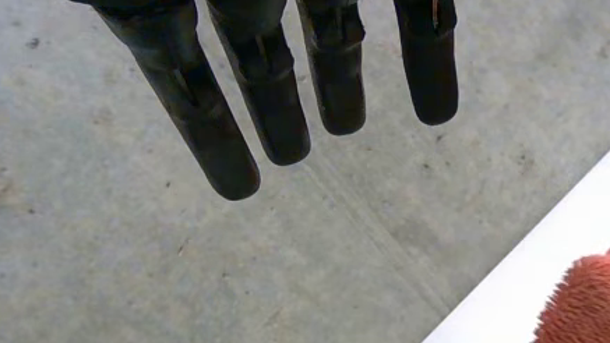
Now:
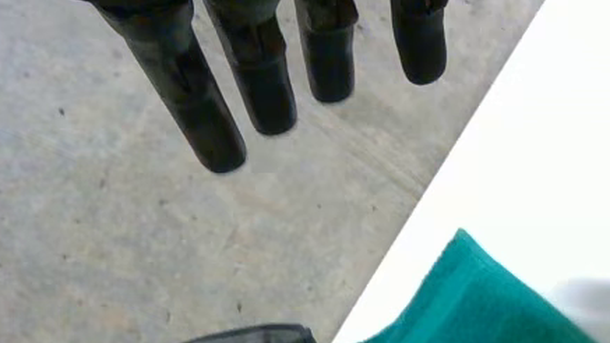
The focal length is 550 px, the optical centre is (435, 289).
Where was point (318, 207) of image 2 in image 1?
[355, 306]
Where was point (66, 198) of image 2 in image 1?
[147, 254]
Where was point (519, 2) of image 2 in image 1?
[563, 172]
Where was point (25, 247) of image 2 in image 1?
[100, 288]
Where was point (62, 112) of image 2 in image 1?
[167, 185]
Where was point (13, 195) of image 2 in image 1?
[105, 243]
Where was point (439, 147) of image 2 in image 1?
[470, 278]
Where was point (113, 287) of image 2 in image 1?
[161, 338]
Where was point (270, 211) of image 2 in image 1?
[312, 301]
